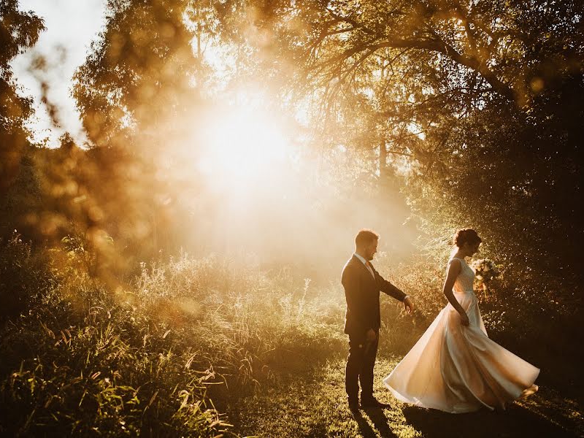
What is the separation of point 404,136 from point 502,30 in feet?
8.95

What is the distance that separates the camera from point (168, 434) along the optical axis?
296 centimetres

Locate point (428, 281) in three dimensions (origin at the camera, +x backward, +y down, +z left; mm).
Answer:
(-8907, 1563, -3434)

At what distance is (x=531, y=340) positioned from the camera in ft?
21.6

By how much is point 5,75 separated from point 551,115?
19268mm

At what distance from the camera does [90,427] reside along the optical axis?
266 centimetres

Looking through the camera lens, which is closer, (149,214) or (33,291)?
(33,291)

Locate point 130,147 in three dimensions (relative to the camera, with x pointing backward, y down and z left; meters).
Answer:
(-16.19, -3.16, 7.09)

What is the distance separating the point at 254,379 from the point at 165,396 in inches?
74.9

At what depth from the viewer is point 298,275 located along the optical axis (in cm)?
1419

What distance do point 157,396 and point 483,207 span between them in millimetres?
6533

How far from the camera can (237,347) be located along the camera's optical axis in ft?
19.5

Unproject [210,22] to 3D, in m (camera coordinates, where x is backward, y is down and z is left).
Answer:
(-8.29, -4.47, 1.84)

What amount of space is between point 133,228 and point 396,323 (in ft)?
47.4

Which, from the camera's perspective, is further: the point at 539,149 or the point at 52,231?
the point at 52,231

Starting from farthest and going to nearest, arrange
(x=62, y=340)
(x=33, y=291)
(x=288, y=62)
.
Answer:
(x=288, y=62) → (x=33, y=291) → (x=62, y=340)

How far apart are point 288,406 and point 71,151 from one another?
1374 centimetres

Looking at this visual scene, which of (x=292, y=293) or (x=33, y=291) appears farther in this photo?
(x=292, y=293)

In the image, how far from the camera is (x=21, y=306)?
5.61 meters

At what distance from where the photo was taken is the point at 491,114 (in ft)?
22.3

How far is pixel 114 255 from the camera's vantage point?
12782 millimetres

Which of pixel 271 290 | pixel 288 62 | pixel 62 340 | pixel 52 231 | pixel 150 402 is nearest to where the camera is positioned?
pixel 150 402

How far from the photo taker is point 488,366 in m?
4.28
